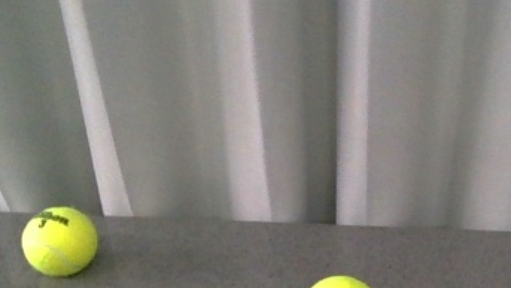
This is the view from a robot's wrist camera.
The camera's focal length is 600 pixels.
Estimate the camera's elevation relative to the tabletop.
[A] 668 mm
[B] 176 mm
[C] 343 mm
[C]

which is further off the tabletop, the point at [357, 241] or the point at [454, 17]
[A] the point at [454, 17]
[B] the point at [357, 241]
[A]

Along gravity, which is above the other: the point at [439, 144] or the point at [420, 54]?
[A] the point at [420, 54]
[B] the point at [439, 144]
[A]

